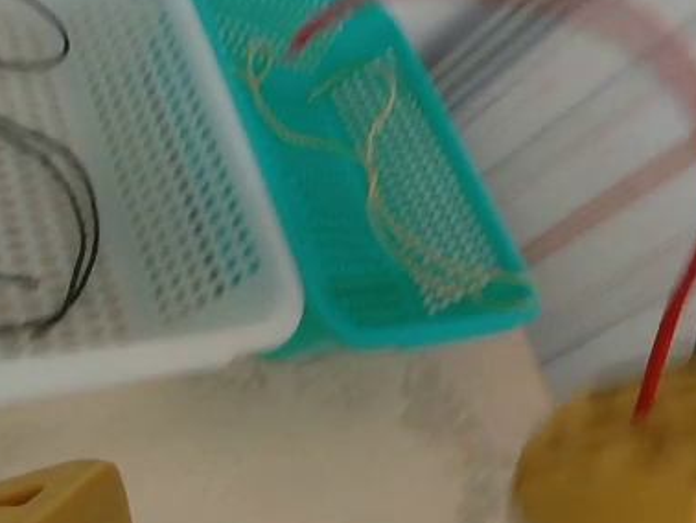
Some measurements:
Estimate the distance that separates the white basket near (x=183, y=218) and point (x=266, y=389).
13.2 cm.

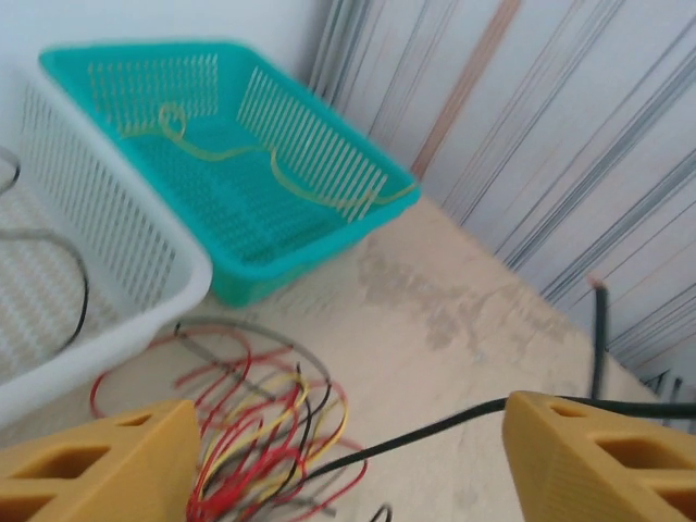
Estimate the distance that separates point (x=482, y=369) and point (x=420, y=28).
51.4 cm.

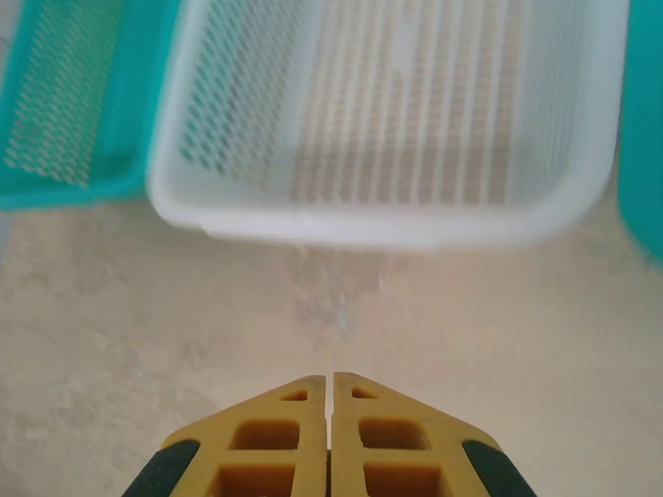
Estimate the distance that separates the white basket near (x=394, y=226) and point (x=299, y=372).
17.3 cm.

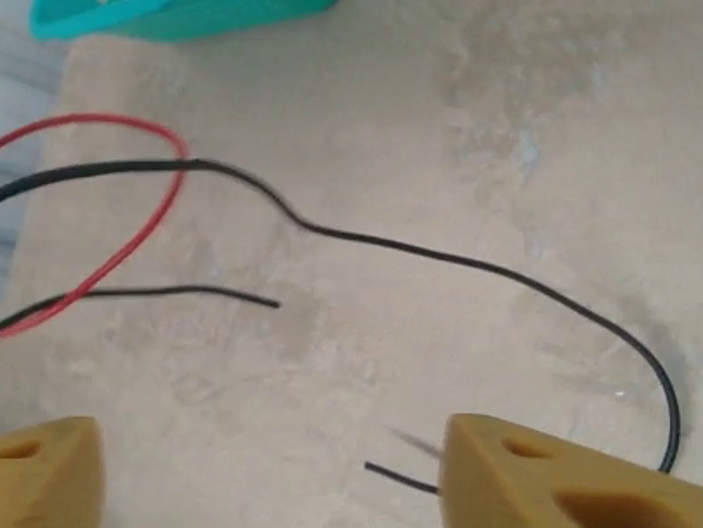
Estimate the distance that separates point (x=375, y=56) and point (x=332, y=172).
7.1 cm.

